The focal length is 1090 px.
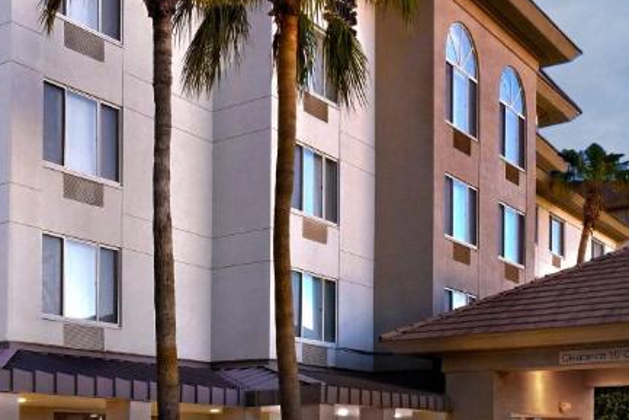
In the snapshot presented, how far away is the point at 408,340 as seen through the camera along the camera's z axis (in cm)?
2520

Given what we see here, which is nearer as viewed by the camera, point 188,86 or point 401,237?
point 188,86

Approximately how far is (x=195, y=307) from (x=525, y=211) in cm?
1373

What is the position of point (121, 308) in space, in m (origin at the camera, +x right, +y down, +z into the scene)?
(-4.03, 2.06, 22.50)

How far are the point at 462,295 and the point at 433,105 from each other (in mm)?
5228

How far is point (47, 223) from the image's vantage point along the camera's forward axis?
20832 mm

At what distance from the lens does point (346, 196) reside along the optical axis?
28138mm

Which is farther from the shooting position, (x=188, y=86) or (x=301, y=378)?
(x=301, y=378)

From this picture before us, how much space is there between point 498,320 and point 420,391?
7.96ft

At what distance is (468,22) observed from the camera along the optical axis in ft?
103

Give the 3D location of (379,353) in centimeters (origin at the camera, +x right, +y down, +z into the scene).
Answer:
(167, 374, 2862)

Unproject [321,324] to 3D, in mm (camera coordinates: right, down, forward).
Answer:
(166, 2806, 26787)

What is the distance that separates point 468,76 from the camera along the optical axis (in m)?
31.3

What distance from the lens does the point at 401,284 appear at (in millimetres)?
28732

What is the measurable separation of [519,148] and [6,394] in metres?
21.4

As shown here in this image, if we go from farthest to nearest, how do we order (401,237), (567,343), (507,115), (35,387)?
1. (507,115)
2. (401,237)
3. (567,343)
4. (35,387)

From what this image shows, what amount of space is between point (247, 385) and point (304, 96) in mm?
7664

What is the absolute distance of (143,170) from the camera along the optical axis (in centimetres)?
2336

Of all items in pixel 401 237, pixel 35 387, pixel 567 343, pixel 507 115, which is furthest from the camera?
pixel 507 115

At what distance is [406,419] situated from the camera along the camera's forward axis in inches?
1135

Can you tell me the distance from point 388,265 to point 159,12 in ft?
46.7

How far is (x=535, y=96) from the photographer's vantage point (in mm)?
36625

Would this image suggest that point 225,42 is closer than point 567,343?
Yes
